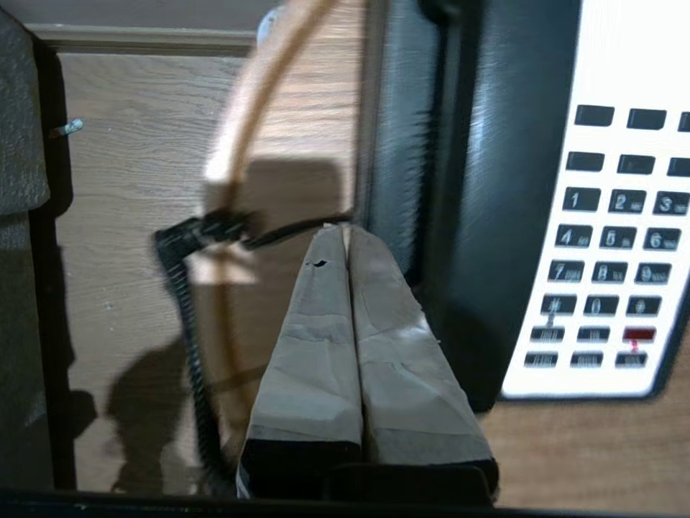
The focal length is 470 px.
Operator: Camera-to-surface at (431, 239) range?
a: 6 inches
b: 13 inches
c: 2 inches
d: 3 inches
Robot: a
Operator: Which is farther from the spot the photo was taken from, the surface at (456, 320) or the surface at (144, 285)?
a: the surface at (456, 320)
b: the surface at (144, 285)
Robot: b
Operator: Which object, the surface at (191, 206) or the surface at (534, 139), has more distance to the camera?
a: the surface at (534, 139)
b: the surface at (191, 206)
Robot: b
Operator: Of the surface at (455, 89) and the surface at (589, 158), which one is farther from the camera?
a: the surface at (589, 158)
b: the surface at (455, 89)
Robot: a
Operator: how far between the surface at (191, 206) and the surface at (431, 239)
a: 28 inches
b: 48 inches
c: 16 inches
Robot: a
